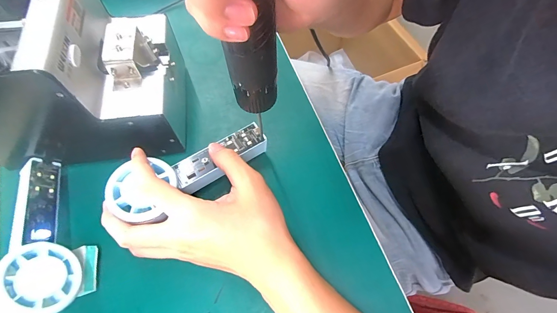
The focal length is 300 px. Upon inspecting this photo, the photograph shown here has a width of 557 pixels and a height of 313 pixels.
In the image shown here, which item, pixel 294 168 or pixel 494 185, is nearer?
pixel 494 185

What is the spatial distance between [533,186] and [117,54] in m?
0.34

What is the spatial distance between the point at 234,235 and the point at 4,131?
0.25 meters

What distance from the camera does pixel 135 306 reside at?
278 mm

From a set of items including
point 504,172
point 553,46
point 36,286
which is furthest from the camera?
point 504,172

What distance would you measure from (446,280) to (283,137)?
1.240 ft

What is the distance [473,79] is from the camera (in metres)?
0.29

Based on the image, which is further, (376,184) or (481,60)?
(376,184)

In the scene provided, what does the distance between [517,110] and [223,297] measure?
284 millimetres

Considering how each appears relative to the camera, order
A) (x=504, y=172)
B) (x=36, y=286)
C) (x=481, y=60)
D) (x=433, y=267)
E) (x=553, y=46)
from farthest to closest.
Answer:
1. (x=433, y=267)
2. (x=481, y=60)
3. (x=504, y=172)
4. (x=36, y=286)
5. (x=553, y=46)

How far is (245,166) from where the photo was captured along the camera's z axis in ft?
0.86

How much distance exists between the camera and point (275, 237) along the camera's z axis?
244 mm

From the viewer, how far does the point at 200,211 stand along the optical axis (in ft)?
0.79

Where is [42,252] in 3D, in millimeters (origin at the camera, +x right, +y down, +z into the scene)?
(-190, 77, 244)

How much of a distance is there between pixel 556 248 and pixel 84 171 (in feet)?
1.42

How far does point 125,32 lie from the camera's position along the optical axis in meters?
0.27

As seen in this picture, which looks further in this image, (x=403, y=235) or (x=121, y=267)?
(x=403, y=235)

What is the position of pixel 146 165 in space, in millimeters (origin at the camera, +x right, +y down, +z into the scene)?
(-109, 7, 250)

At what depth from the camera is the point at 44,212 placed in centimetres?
27.6

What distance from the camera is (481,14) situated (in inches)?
10.70

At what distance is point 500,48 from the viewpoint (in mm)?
251

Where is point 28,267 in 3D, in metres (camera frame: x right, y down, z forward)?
(-0.191, 0.085, 0.231)

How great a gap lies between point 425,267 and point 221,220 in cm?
34.8
